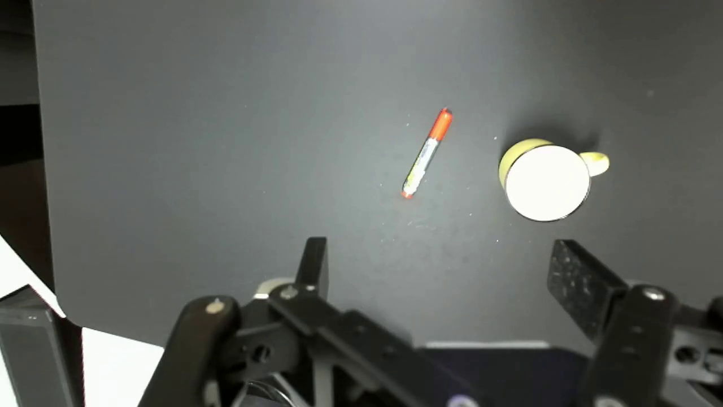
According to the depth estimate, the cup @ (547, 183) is 19.3 inches from the camera.
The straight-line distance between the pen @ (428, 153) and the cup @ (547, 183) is 6.4 inches.
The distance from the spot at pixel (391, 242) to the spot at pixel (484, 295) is 6.6 inches.
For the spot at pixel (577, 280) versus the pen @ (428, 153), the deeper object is the pen @ (428, 153).
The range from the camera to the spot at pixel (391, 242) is 25.2 inches.
